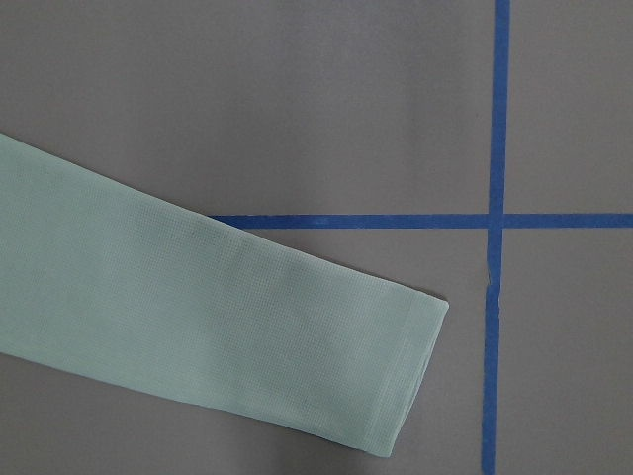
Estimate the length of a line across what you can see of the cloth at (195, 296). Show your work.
Real size: about 14.0 cm
Edge pixels: (159, 394), (223, 224)
Size in the image = sqrt((223 - 159)^2 + (394 - 224)^2) = 182 px
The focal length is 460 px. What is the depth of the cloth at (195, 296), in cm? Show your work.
Depth = focal length * real size / size in the image = 460 * 14.0 / 182 = 35.4 cm
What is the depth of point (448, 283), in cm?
32.4
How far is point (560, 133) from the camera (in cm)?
30.9
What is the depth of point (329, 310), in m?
0.332
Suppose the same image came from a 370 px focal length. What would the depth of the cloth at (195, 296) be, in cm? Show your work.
Depth = focal length * real size / size in the image = 370 * 14.0 / 182 = 28.5 cm
